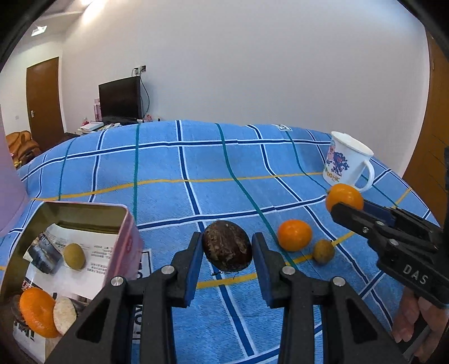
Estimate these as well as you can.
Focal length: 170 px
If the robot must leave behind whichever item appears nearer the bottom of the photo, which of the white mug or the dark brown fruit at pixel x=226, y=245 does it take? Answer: The white mug
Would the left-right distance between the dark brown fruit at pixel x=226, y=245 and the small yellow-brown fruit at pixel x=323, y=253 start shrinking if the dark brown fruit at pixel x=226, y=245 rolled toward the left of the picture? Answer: No
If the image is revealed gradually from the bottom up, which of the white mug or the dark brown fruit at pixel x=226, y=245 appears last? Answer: The white mug
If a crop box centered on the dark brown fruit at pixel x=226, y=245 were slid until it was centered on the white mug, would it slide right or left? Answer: Right
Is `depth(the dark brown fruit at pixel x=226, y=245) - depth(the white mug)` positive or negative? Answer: Negative
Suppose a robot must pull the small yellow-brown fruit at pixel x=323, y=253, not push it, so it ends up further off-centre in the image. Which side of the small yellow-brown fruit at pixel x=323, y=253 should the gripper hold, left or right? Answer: Right
